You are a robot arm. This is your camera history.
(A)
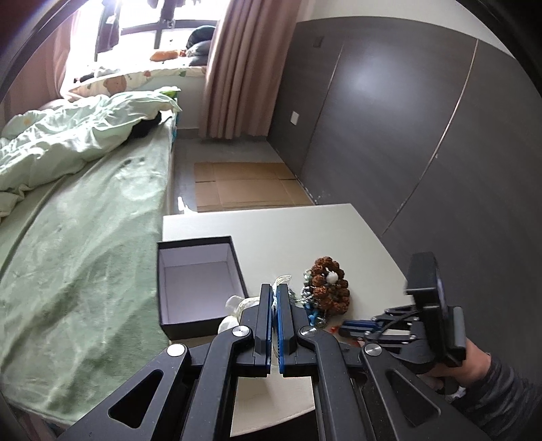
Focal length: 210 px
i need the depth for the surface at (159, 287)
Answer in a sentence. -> I'd say 8.4 in.
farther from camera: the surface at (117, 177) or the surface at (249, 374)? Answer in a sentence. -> I think the surface at (117, 177).
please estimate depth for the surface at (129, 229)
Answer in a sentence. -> I'd estimate 12.2 in.
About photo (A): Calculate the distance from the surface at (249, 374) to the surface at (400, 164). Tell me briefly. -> ~33.4 in
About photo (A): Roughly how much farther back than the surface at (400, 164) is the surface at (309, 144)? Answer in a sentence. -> The surface at (309, 144) is farther by 21.8 in.
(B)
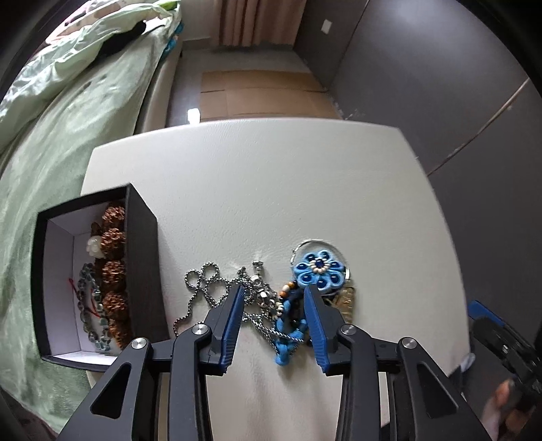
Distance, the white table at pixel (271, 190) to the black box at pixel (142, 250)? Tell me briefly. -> roughly 4.7 in
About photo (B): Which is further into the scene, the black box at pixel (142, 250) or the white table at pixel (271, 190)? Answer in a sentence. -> It would be the white table.
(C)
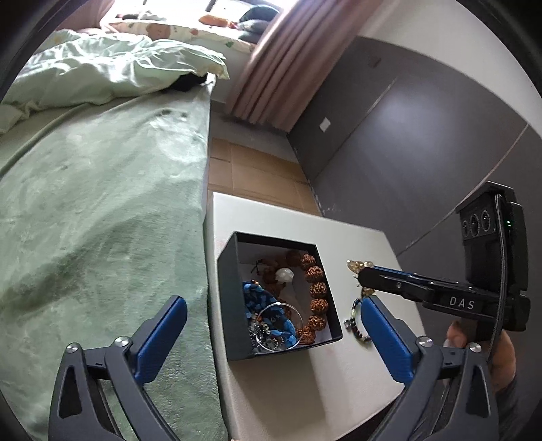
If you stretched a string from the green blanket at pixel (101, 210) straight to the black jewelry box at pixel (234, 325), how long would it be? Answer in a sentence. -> The distance is about 7.9 in.
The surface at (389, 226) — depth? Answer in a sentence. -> It's roughly 32.7 in from the lens.
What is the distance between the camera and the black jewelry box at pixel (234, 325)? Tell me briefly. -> About 6.5 in.
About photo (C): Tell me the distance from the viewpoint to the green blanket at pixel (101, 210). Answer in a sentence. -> The green blanket at pixel (101, 210) sits about 7.3 in away.
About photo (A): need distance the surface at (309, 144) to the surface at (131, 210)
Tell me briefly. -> approx 45.1 in
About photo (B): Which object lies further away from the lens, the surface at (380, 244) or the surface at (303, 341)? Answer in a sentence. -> The surface at (380, 244) is further away.
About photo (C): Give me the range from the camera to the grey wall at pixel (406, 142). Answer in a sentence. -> Its depth is about 29.7 in.
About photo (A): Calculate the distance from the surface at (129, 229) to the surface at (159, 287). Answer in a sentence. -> It comes to 6.8 in.
